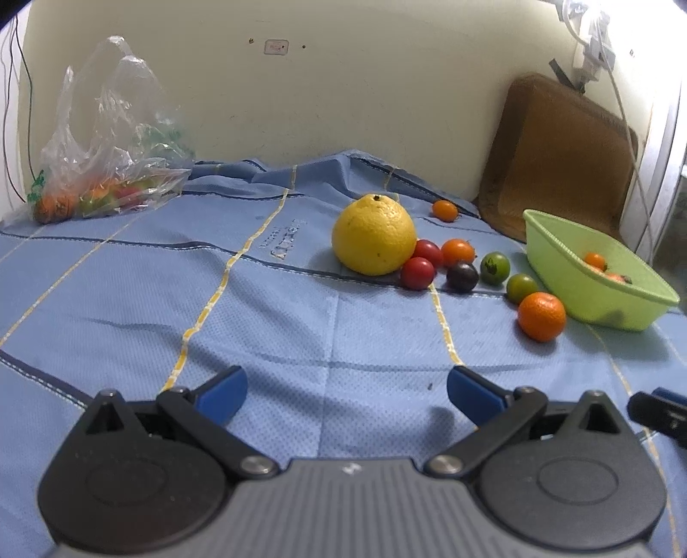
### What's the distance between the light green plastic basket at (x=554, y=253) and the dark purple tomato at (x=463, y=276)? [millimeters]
It's about 103 mm.

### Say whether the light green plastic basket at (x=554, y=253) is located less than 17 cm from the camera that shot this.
no

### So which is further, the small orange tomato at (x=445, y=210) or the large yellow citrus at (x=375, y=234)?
Farther: the small orange tomato

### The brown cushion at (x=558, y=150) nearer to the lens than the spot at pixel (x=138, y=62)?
no

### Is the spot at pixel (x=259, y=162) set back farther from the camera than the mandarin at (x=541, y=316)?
yes

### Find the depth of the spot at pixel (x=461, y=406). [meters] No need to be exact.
About 0.12 m.

